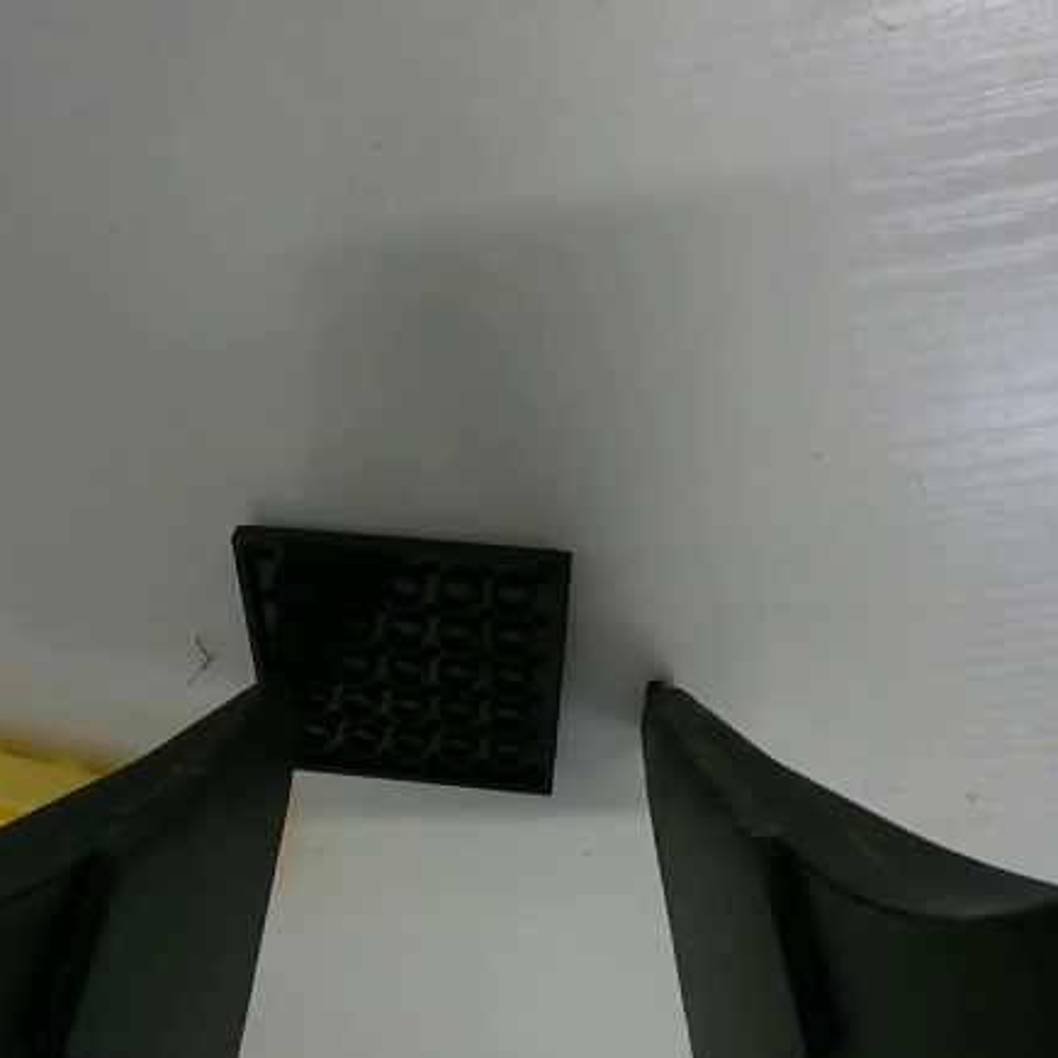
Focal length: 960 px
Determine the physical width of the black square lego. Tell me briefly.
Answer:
Looks like 4.7 cm.
